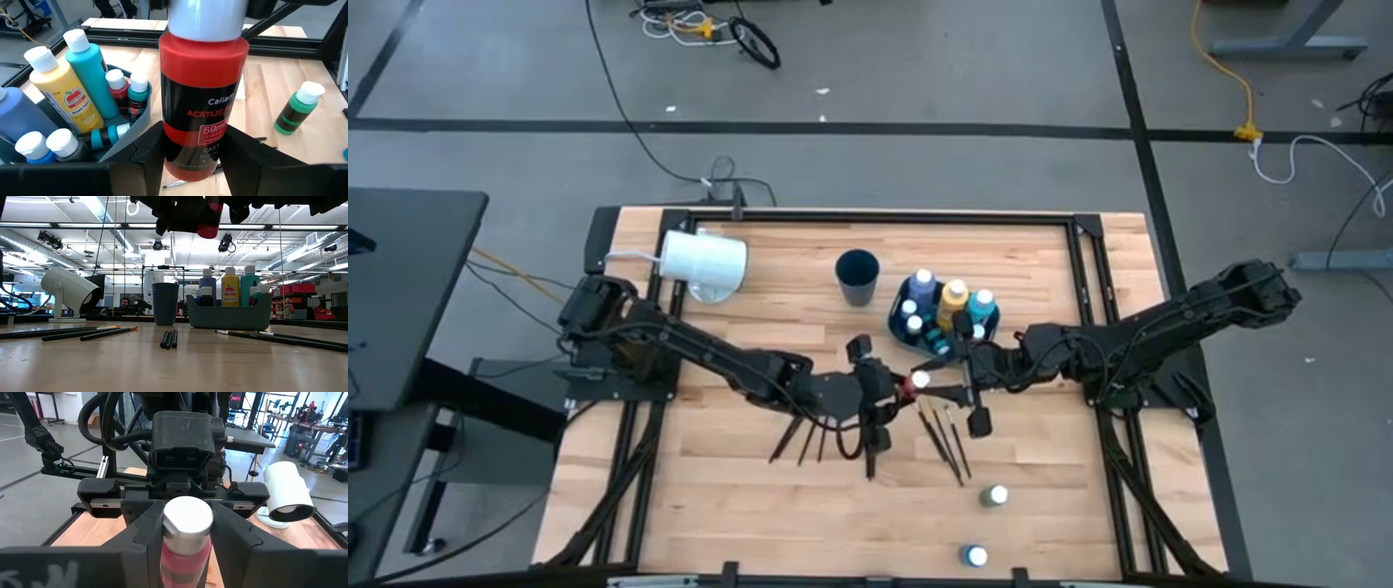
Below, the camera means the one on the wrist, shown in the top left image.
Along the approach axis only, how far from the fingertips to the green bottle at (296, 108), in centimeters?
The green bottle at (296, 108) is 14.3 centimeters ahead.

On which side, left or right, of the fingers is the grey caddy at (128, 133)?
Hmm, left.

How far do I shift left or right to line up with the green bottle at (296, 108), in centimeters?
From here, 17.0 centimeters right.

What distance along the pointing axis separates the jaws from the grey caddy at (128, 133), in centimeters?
Roughly 13.0 centimeters ahead of the tips.

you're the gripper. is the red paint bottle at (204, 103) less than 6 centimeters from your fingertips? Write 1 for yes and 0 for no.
1

